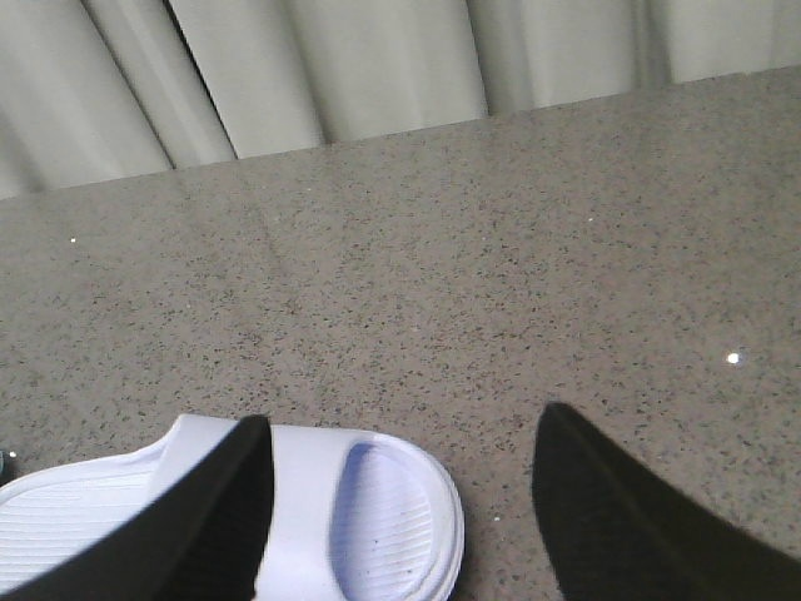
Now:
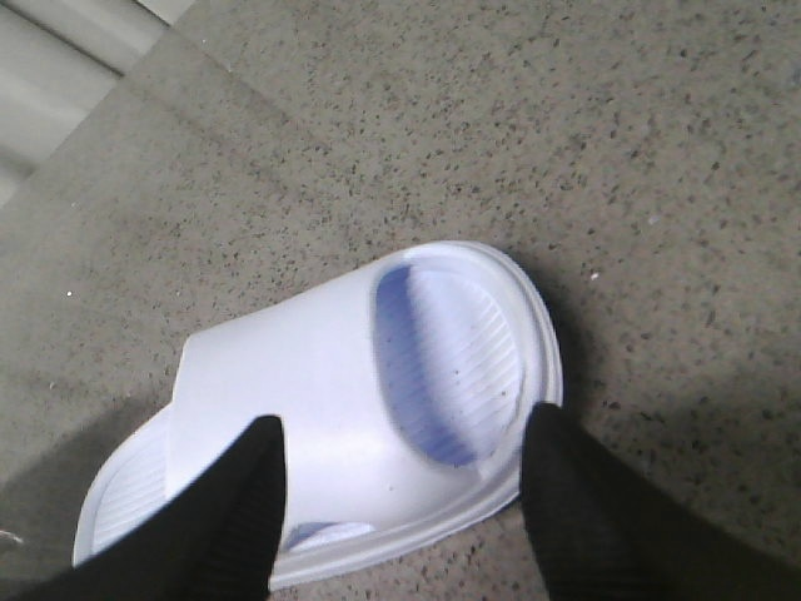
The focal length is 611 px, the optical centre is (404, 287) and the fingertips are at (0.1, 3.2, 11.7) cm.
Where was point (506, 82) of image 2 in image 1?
[485, 353]
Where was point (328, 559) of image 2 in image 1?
out of view
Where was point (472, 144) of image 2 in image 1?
[445, 381]
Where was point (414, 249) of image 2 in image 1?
[383, 436]
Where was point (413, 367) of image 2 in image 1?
[344, 522]
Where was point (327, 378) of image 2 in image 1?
[289, 499]
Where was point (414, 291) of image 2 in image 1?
[367, 465]
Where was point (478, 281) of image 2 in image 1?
[422, 482]
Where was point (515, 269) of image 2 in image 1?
[452, 487]
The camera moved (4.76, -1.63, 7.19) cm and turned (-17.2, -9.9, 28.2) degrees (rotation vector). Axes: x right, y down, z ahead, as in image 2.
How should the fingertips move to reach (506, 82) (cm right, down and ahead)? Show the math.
Same point in image 1: (485, 353)
Lens distortion: small
Without the rotation = (485, 353) rotated by (17.2, 9.9, -28.2) degrees = (573, 97)
Shift in x = 573 − 506 = 67 px
Pixels from centre = 573 − 404 = 169 px
Depth = (focal length × move right − pixels from centre × move ahead) / shift = (611 × 4.76 − 169 × 7.19) / 67 = (2908.36 − 1215.11) / 67 = 1693.25 / 67 = 25.3 cm
Right of the camera = (x − centre x) × depth / focal length = (506 − 404) × 25.3 / 611 = 4.2 cm
Down from the camera = (y − centre y) × depth / focal length = (82 − 287) × 25.3 / 611 = -8.5 cm
Offset = (right, down, depth) − fingertips = (4.2, -8.5, 25.3) − (0.1, 3.2, 11.7) = (4.1, -11.7, 13.6) cm
Between the fingers? no
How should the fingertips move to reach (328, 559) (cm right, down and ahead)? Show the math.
Same point in image 1: out of view, so can't triangulate
Estimated depth ≈ 20.1 cm
Right of the camera = (x − centre x) × depth / focal length = (328 − 404) × 20.1 / 611 = -2.5 cm
Down from the camera = (y − centre y) × depth / focal length = (559 − 287) × 20.1 / 611 = 8.9 cm
Offset = (right, down, depth) − fingertips = (-2.5, 8.9, 20.1) − (0.1, 3.2, 11.7) = (-2.6, 5.7, 8.4) cm
Between the fingers? no
